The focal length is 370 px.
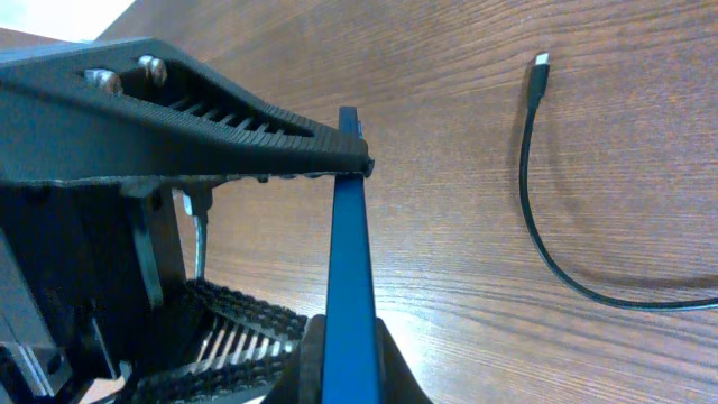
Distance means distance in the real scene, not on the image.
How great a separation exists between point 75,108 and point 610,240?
0.240 meters

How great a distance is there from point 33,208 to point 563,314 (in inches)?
9.93

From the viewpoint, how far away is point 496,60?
0.233m

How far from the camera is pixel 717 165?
0.564ft

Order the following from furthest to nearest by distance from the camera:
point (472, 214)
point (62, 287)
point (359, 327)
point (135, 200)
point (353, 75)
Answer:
point (353, 75)
point (472, 214)
point (135, 200)
point (62, 287)
point (359, 327)

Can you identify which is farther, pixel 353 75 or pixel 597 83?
pixel 353 75

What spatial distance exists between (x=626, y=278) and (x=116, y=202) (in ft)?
0.801

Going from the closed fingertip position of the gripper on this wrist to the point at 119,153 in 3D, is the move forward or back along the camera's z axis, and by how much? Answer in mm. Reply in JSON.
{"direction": "back", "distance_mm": 21}

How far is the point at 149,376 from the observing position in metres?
0.121

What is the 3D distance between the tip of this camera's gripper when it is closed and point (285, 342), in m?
0.052

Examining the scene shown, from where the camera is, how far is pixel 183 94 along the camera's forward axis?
0.334 feet

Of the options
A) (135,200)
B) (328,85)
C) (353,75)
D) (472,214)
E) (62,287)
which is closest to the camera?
(62,287)

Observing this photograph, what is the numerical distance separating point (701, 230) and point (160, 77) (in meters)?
0.240

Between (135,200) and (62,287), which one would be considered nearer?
(62,287)

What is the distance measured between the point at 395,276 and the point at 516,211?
0.365 feet

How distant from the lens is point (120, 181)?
77mm

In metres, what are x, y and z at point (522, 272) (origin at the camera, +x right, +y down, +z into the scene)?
(0.107, 0.046, 0.233)

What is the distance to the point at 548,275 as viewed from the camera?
0.734 ft

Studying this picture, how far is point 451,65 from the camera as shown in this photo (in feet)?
0.831

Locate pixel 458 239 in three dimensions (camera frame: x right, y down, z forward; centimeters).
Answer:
(7.3, 2.8, 26.0)

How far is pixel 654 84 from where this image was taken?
18.4 cm

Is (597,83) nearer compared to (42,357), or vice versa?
(42,357)

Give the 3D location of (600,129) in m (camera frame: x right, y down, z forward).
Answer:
(0.136, -0.039, 0.200)

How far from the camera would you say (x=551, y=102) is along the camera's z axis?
8.46 inches

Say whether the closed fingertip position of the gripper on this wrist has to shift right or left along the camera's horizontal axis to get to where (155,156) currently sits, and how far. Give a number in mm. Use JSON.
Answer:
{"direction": "left", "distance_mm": 42}

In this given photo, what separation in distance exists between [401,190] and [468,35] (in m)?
0.119

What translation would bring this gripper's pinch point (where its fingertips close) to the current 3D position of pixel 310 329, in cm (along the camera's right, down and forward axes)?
(-1.0, -0.5, -1.1)
